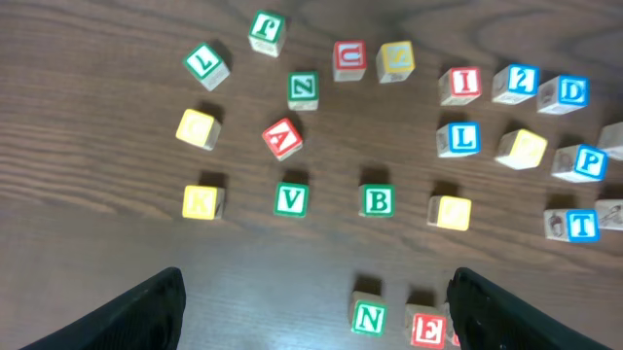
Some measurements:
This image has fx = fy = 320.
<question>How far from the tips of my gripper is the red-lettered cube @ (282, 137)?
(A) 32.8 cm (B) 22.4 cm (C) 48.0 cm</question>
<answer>(B)</answer>
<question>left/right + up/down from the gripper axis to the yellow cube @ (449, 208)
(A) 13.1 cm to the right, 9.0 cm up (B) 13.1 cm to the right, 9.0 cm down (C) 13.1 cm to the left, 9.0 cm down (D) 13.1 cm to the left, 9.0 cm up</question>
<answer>(B)</answer>
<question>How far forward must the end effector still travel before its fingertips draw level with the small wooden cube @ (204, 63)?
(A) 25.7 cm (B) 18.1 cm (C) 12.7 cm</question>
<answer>(A)</answer>
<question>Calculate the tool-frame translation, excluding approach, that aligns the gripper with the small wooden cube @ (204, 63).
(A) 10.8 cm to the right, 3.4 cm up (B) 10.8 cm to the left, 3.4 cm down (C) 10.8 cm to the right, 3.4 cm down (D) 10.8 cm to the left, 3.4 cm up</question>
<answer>(D)</answer>
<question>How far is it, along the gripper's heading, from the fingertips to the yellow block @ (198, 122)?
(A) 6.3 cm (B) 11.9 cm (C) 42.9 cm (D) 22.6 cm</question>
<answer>(D)</answer>
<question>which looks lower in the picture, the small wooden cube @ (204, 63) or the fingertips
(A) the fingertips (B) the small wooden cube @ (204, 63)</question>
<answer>(A)</answer>
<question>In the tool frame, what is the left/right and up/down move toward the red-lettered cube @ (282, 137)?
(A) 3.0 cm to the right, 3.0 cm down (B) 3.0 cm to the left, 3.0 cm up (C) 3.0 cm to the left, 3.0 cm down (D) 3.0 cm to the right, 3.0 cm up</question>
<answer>(C)</answer>
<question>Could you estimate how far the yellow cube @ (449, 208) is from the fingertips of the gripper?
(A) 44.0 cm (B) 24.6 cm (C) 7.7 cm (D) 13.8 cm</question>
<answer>(B)</answer>
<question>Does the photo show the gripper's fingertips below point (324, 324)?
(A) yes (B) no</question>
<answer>(B)</answer>
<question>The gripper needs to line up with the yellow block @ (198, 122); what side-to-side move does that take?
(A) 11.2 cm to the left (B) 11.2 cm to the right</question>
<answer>(A)</answer>
